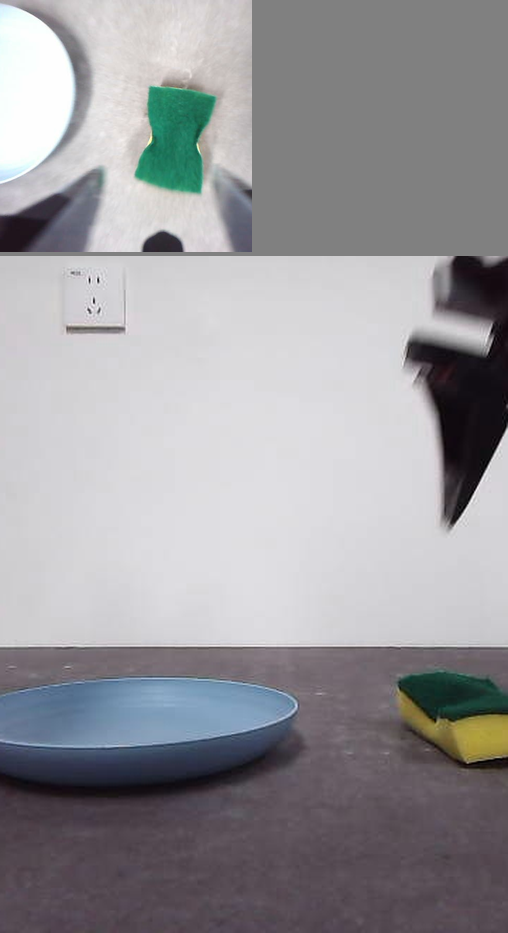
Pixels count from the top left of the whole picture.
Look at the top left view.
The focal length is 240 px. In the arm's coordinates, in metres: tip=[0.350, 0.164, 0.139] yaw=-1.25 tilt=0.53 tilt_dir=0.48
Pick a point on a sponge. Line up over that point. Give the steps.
Sponge: pixel (157, 176)
Spot straight below the gripper: (166, 167)
Offset right in the picture ≈ -0.008 m
Offset up in the picture ≈ -0.009 m
Picture right, in the arm's axes = (cos(yaw), sin(yaw)) = (cos(-1.25), sin(-1.25)) = (0.315, -0.949)
Picture up, in the arm's axes = (-sin(yaw), cos(yaw)) = (0.949, 0.315)
Move = offset right · picture right + offset up · picture up = -0.008 · (0.315, -0.949) + (-0.009) · (0.949, 0.315) = (-0.011, 0.005) m
Target = tip + move = (0.350, 0.164) + (-0.011, 0.005) = (0.339, 0.169) m
Length of the move = √((-0.011)² + 0.005²) = 0.012 m
Lined up before moving (within 0.02 m)? 0.012 < 0.02, so yes
